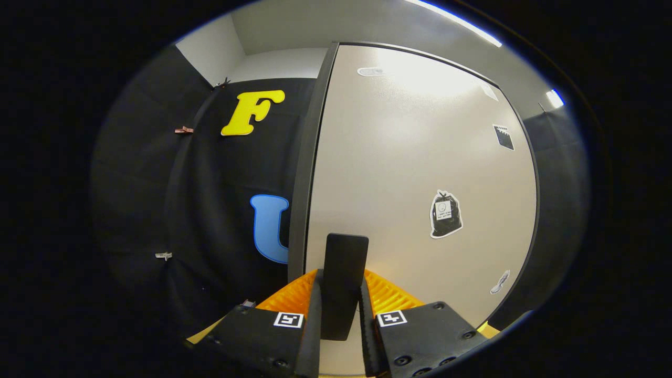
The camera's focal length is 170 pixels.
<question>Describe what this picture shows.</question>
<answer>A wide-angle view shows a gripper with orange fingers in front of a pale panel with stickers on it, beside black fabric bearing a yellow letter F and a blue letter.</answer>
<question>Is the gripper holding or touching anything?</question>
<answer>It seems to have a flat black upright piece between its fingers.</answer>
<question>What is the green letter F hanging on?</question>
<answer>The F is yellow, and it's on black fabric.</answer>
<question>Nearer to camera: the spot at pixel (233, 106), or the pale cabinet door located at (420, 173)?</question>
<answer>pale cabinet door located at (420, 173)</answer>
